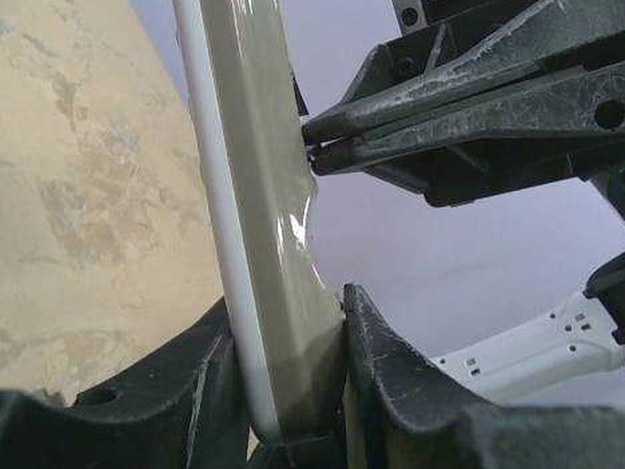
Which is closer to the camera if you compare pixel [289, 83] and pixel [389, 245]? That's pixel [289, 83].
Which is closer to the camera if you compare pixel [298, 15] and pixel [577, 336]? That's pixel [577, 336].
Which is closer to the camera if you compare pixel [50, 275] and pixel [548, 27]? That's pixel [548, 27].
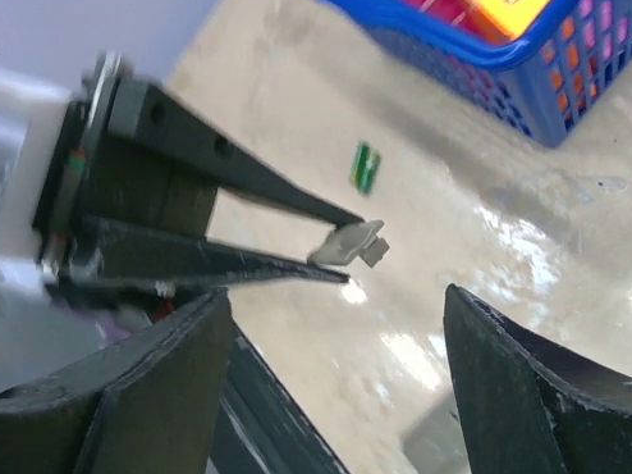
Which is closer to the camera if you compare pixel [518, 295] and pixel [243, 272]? That's pixel [243, 272].
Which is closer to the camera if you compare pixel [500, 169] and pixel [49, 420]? That's pixel [49, 420].
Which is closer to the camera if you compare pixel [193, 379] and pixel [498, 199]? That's pixel [193, 379].
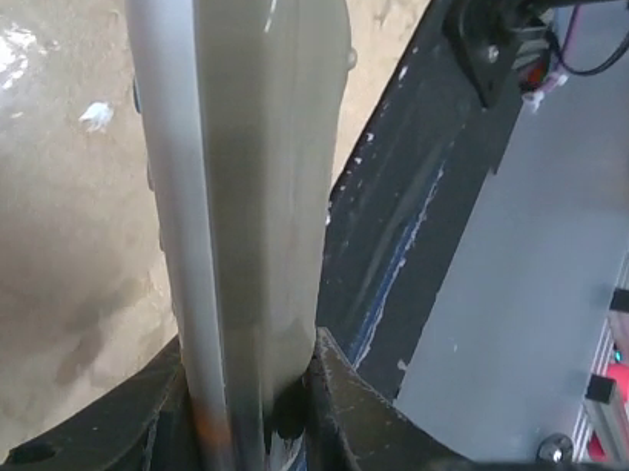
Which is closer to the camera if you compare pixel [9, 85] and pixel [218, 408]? That's pixel [218, 408].
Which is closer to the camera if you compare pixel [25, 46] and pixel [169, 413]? That's pixel [169, 413].
